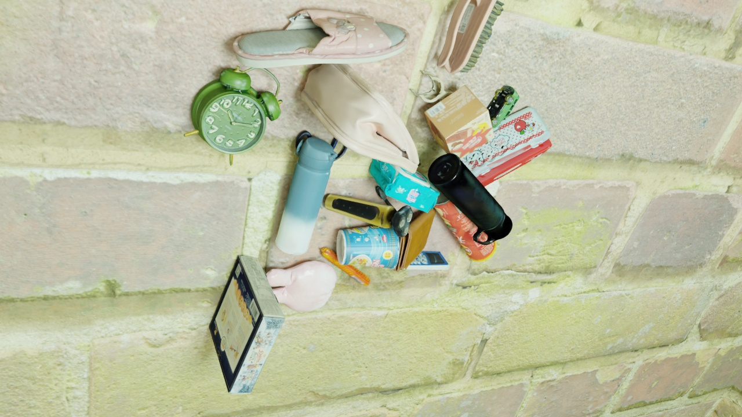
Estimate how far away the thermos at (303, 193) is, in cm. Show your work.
Opposite edges: (320, 138), (294, 255)
True size across the line of sight ≈ 21.5 cm
Apparent size = √((320 − 294)² + (255 − 138)²) = 120 px
Focal length ≈ 530 px
Depth = focal length × true size / apparent size = 530 × 21.5 / 120 = 95.0 cm
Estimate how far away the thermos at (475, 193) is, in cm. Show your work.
Opposite edges: (438, 157), (499, 239)
True size across the line of sight ≈ 20.1 cm
Apparent size = √((499 − 438)² + (239 − 157)²) = 102 px
Depth = focal length × true size / apparent size = 530 × 20.1 / 102 = 104.4 cm
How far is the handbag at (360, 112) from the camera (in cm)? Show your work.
Opposite edges: (311, 69), (415, 172)
True size across the line of sight ≈ 24.3 cm
Apparent size = √((415 − 311)² + (172 − 69)²) = 146 px
Depth = focal length × true size / apparent size = 530 × 24.3 / 146 = 88.2 cm
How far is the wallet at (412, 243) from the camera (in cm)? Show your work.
Opposite edges: (433, 209), (394, 269)
True size across the line of sight ≈ 14.9 cm
Apparent size = √((433 − 394)² + (269 − 209)²) = 72 px
Depth = focal length × true size / apparent size = 530 × 14.9 / 72 = 109.7 cm
